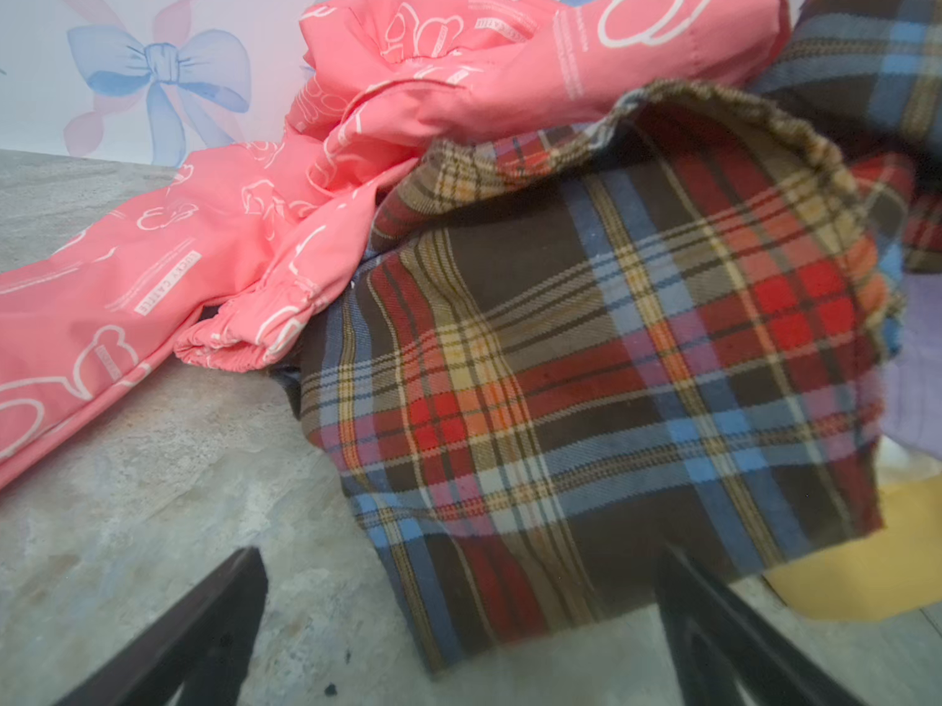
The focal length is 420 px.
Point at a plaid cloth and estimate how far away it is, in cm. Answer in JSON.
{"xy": [585, 379], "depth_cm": 13.1}
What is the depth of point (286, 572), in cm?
16.3
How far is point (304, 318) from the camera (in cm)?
17.0
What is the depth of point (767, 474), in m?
0.113
